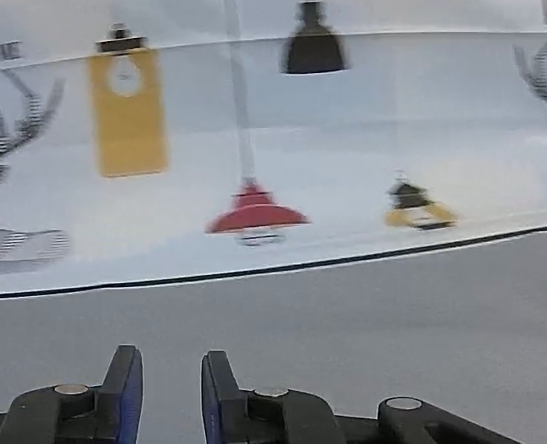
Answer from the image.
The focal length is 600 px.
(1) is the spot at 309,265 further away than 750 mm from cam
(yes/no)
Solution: No.
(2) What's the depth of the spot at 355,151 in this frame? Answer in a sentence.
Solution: It's 539 mm away.
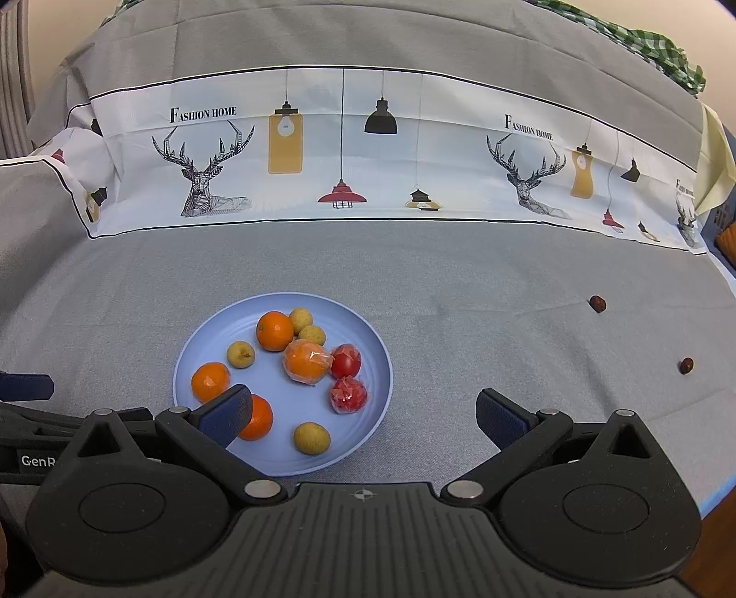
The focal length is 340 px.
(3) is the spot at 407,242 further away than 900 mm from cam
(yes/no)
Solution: No.
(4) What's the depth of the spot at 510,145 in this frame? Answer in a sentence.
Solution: It's 572 mm away.
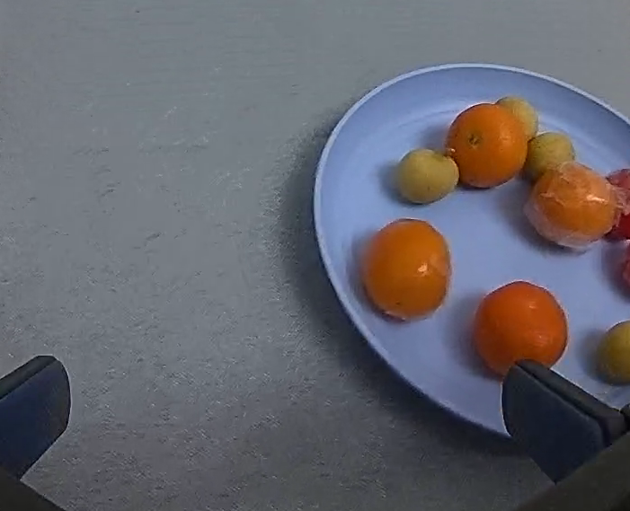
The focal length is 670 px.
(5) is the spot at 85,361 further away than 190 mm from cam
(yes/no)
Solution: Yes.
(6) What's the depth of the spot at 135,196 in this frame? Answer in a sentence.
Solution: It's 287 mm away.
